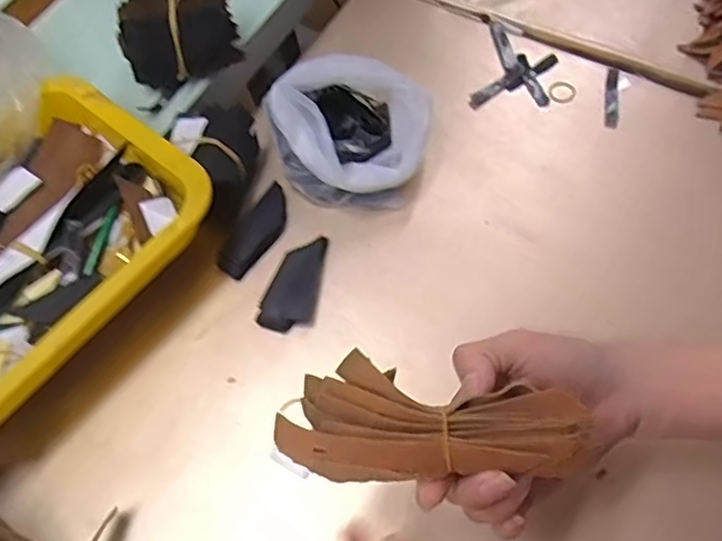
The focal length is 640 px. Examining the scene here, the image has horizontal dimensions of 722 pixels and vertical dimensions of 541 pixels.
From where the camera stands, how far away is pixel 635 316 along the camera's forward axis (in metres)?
0.44

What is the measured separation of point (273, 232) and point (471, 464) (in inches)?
10.19

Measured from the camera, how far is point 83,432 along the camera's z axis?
1.466 feet

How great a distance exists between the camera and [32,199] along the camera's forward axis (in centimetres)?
46.1

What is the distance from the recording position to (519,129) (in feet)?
1.72

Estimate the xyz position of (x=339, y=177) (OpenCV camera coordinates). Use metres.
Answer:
(-0.016, -0.069, 0.472)

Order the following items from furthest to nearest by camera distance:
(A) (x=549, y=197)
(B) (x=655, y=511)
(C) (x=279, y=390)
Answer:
(A) (x=549, y=197), (C) (x=279, y=390), (B) (x=655, y=511)

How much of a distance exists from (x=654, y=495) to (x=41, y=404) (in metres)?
0.40

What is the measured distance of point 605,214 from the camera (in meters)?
0.48

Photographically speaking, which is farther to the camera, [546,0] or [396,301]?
[546,0]

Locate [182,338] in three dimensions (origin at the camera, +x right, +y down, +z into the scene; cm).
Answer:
(-13.1, 5.0, 46.8)

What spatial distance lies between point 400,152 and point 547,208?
4.73 inches

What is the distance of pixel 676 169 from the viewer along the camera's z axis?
1.605 feet

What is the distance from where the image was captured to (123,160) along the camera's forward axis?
0.49m

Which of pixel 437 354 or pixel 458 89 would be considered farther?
pixel 458 89

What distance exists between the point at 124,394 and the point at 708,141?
0.48 metres

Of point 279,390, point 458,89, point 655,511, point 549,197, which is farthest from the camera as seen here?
point 458,89

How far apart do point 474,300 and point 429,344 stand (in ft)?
0.15

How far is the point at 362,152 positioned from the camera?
0.49m

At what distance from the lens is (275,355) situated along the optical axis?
1.492 feet

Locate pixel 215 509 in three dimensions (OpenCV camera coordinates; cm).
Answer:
(-9.5, 15.5, 41.4)

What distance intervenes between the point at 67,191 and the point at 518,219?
0.34 meters

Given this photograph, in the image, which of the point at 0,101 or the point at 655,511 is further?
the point at 0,101
